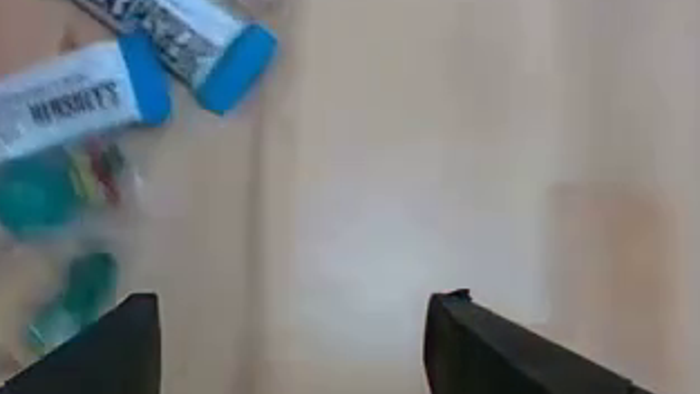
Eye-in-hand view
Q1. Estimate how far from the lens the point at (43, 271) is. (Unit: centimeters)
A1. 23.6 cm

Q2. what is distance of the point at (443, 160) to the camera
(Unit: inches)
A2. 10.3 in

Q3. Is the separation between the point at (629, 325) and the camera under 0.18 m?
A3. No

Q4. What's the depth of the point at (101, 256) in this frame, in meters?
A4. 0.236 m

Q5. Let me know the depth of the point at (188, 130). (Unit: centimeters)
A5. 25.1 cm

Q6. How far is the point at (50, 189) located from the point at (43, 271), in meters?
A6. 0.029 m

